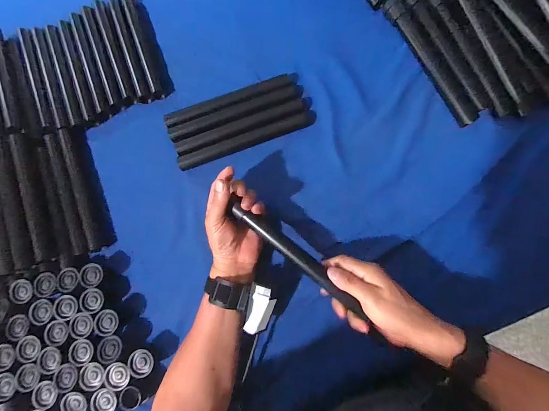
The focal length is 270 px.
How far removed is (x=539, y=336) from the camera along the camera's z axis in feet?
3.333

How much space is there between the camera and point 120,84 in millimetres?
474

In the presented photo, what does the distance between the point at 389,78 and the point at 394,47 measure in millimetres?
58

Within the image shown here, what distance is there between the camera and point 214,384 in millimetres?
335

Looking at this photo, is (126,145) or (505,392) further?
(126,145)

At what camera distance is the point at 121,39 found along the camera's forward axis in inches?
19.46

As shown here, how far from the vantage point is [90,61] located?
0.490 m

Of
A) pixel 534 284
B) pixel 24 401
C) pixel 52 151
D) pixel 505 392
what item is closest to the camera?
pixel 505 392

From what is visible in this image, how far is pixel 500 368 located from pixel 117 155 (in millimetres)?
610

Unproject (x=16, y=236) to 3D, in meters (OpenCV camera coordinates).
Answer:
(-0.393, 0.047, 0.405)

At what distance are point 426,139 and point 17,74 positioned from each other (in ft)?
2.425

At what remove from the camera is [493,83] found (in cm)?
41.8

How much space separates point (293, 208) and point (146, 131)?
0.293 metres

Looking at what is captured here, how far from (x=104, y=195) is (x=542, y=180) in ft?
2.305

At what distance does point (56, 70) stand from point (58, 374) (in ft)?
1.682

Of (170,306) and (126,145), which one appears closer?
(170,306)

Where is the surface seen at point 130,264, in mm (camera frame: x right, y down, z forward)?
(-227, 93, 418)

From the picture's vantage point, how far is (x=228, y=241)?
1.165 feet

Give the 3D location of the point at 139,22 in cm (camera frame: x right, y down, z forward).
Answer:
(-25.5, -34.7, 50.2)

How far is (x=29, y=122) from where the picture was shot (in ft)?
1.537

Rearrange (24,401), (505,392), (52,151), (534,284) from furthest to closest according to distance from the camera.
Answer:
1. (52,151)
2. (534,284)
3. (24,401)
4. (505,392)

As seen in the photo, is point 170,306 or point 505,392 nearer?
point 505,392

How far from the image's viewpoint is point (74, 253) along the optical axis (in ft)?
1.348
